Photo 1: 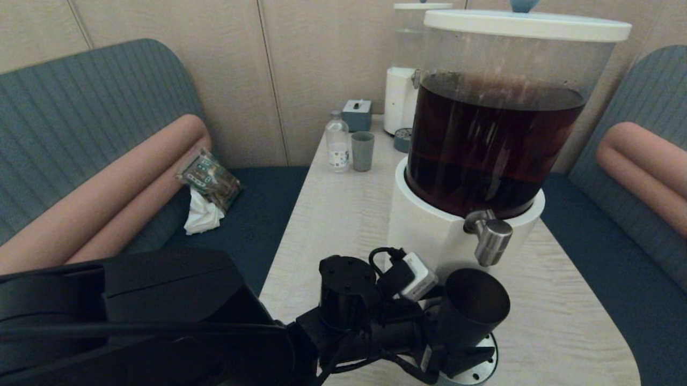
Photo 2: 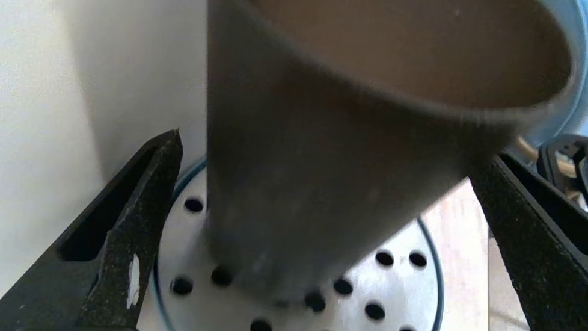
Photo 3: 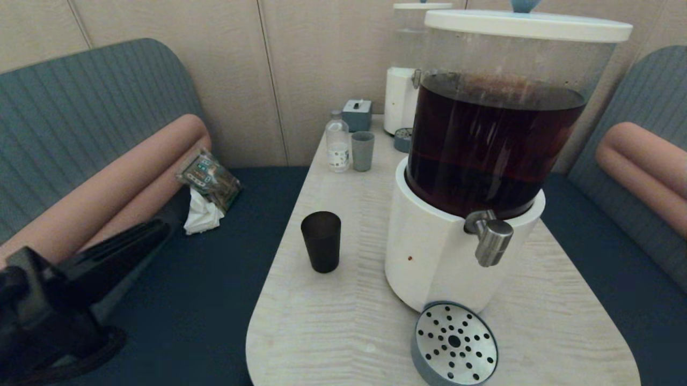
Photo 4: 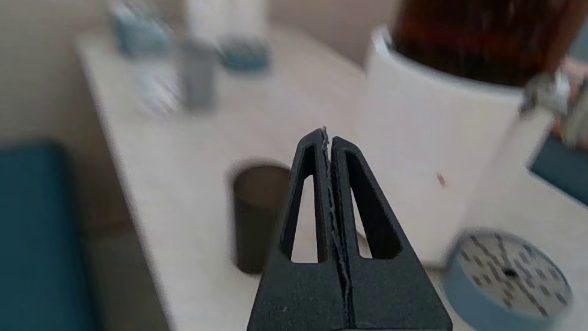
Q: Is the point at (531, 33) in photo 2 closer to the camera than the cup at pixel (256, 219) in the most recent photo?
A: Yep.
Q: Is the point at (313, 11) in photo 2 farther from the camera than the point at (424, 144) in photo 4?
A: Nope.
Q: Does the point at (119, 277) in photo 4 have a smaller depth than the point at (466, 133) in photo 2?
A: Nope.
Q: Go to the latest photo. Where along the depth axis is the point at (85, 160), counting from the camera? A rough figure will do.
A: 50 inches.
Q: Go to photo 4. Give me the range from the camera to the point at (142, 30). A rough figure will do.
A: 28 inches.
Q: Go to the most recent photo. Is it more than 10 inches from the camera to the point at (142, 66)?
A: Yep.
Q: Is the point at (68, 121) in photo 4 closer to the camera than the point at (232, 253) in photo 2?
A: Nope.
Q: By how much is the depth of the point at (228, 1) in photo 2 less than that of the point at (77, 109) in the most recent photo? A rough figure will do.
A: 44 inches.
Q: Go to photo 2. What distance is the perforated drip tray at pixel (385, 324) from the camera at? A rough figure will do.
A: 6 inches.
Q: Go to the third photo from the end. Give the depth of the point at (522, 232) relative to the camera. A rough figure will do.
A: 4 inches.
